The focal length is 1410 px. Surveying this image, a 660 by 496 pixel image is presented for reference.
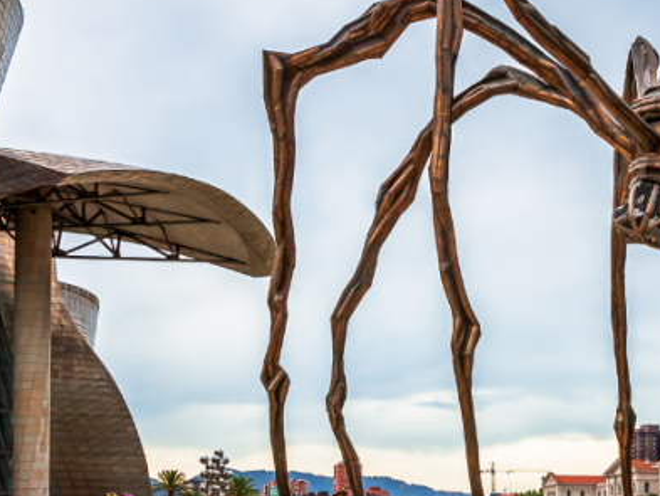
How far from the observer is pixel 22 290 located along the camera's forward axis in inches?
1589

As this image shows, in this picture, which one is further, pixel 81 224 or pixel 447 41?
pixel 81 224

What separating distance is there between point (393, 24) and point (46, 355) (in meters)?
34.1

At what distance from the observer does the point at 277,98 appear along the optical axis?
7.93m

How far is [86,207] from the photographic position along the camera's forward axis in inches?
1686

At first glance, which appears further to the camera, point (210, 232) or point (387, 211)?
point (210, 232)

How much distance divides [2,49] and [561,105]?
38328 millimetres

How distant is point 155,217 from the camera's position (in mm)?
43371

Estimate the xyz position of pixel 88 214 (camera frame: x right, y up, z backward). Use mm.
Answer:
(-7425, 1043, -43867)

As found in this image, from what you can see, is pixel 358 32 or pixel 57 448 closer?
pixel 358 32

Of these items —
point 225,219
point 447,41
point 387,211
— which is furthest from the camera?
point 225,219

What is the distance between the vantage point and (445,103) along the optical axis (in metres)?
6.46

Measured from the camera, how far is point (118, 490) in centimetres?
5275

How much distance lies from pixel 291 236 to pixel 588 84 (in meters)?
1.91

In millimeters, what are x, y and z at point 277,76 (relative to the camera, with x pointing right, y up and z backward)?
(-292, 968, -7960)

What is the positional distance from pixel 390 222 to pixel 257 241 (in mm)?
32838

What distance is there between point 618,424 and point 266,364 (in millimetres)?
2713

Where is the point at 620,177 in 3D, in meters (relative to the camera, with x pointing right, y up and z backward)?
(1.99, 0.48, -9.53)

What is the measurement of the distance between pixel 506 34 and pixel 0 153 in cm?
2885

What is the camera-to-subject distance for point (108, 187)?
38699mm

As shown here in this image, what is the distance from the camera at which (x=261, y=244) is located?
4107 centimetres

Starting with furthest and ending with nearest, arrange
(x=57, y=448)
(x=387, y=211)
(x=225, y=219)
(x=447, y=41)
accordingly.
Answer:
(x=57, y=448), (x=225, y=219), (x=387, y=211), (x=447, y=41)

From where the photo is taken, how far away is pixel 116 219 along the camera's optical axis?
44.0 metres
